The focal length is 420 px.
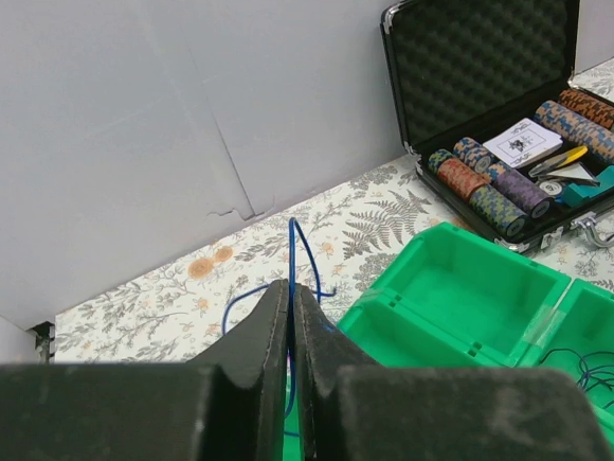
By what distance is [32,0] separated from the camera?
398mm

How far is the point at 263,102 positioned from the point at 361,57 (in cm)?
15.1

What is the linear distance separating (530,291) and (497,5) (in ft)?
1.306

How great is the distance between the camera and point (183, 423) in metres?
0.030

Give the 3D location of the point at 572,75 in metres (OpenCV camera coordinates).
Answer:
(0.419, -0.244, 0.668)

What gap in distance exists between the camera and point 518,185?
0.544 meters

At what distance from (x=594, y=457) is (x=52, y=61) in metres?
0.535

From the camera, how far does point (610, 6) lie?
70.8 centimetres

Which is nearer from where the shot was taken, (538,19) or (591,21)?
(538,19)

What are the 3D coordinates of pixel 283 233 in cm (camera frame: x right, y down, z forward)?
(-3.7, 0.5, 63.9)

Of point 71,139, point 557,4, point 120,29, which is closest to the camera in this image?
point 120,29

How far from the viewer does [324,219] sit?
2.099ft

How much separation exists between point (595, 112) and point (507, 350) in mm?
393

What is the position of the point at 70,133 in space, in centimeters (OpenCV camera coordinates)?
(-28.0, -11.5, 48.3)

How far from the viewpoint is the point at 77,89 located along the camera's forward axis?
1.509 ft

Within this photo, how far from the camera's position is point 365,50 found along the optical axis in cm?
57.7

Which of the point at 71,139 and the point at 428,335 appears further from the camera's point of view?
the point at 71,139

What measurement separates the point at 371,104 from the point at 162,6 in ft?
1.044

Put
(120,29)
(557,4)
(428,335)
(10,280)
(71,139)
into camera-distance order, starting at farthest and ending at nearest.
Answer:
1. (557,4)
2. (10,280)
3. (71,139)
4. (120,29)
5. (428,335)

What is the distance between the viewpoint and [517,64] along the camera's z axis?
63.8 cm

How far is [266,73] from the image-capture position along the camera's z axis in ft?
1.772

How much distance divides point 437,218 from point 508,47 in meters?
0.276
